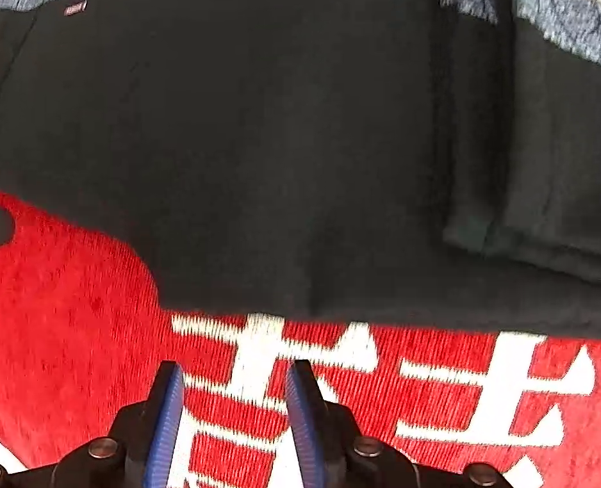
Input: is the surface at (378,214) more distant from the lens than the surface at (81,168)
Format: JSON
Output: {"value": false}
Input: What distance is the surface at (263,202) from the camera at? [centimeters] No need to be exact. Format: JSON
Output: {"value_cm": 17}
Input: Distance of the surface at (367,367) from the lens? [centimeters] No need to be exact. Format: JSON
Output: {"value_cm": 17}
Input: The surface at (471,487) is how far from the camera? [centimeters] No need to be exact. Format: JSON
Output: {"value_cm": 6}
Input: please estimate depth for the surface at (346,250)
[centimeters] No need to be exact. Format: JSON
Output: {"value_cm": 16}
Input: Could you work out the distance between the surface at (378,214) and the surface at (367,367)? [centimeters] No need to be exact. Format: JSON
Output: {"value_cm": 7}
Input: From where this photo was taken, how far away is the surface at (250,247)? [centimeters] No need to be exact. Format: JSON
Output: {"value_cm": 16}
